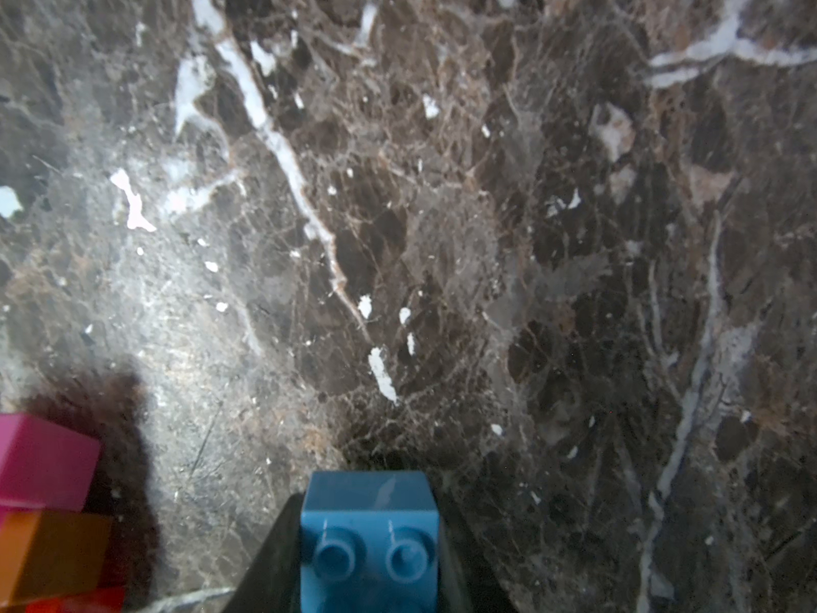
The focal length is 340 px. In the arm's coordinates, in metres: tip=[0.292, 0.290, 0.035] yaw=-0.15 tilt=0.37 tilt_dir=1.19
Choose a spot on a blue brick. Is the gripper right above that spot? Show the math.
Blue brick: at (368, 530)
Where the gripper would land: (365, 511)
Error right in the picture ≈ -0.001 m
Error up in the picture ≈ 0.007 m, after correcting for the viewing angle (in raw pixels, the point is below the landing spot)
Picture right, in the arm's axes = (cos(yaw), sin(yaw)) = (cos(-0.15), sin(-0.15)) = (0.989, -0.149)
Picture up, in the arm's axes = (-sin(yaw), cos(yaw)) = (0.149, 0.989)
Move = error right × picture right + error up × picture up = -0.001 × (0.989, -0.149) + 0.007 × (0.149, 0.989) = (0.000, 0.007) m
Target = tip + move = (0.292, 0.290) + (0.000, 0.007) = (0.292, 0.297) m
Length of the move = √(0.000² + 0.007²) = 0.007 m
Lined up (within 0.02 m)? 0.007 < 0.02, so yes
